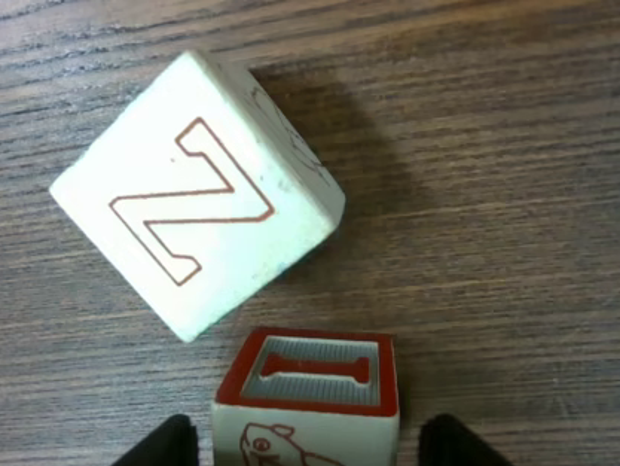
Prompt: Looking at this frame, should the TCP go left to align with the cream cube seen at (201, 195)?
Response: yes

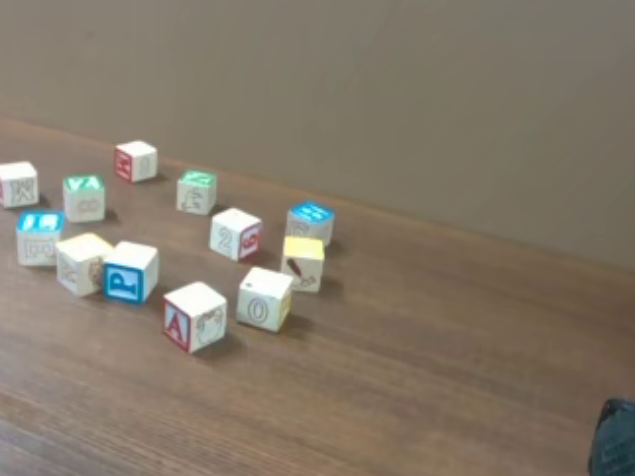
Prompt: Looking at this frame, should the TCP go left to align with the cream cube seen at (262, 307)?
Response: yes

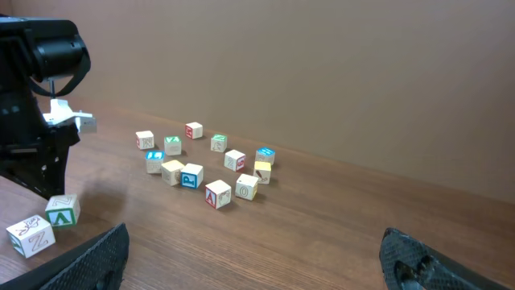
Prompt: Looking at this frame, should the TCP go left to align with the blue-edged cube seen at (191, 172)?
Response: yes

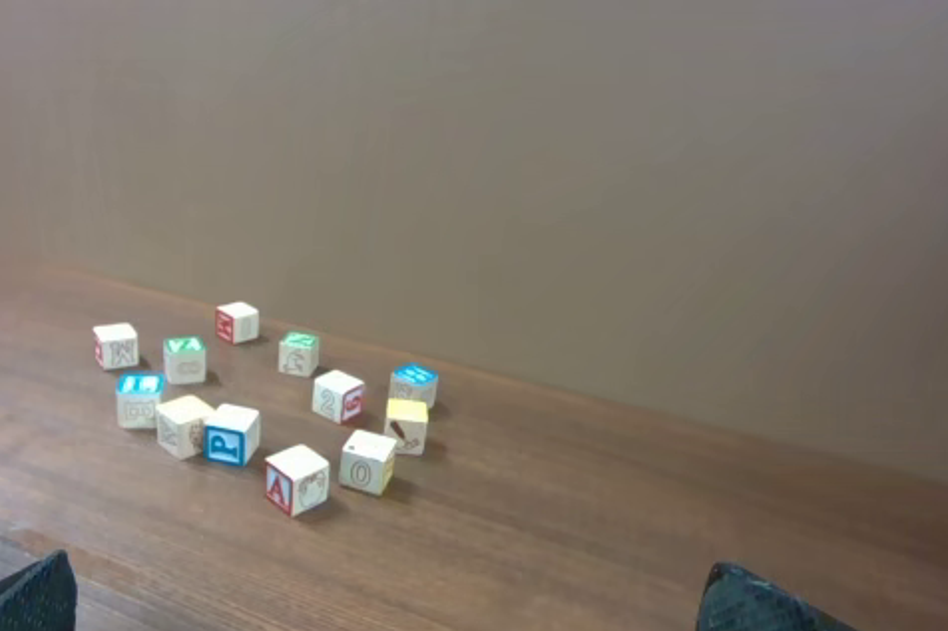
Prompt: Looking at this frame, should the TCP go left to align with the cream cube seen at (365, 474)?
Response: yes

